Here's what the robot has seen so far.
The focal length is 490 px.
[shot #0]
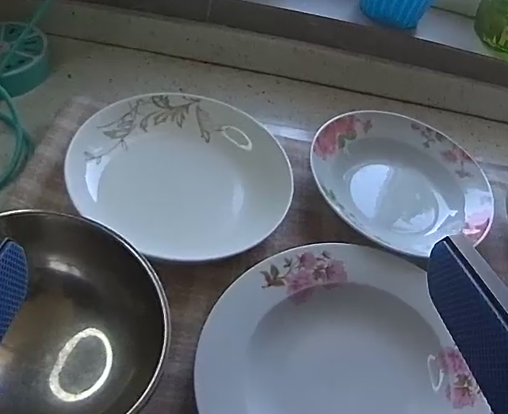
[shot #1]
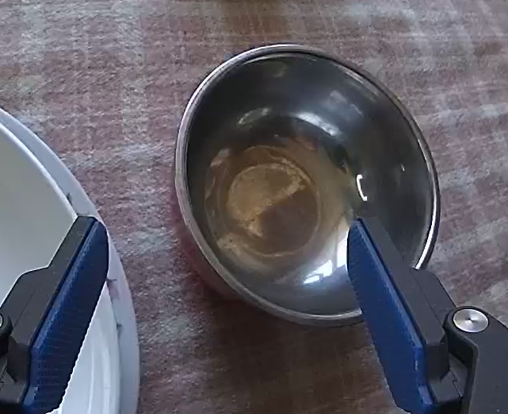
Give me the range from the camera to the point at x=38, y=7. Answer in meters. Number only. 0.211
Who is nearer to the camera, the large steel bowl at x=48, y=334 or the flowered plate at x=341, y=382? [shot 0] large steel bowl
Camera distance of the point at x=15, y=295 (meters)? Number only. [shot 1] 0.088
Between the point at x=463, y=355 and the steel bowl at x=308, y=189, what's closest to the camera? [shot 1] point at x=463, y=355
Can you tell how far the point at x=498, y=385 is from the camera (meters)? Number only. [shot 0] 0.082
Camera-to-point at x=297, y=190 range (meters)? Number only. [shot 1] 0.223
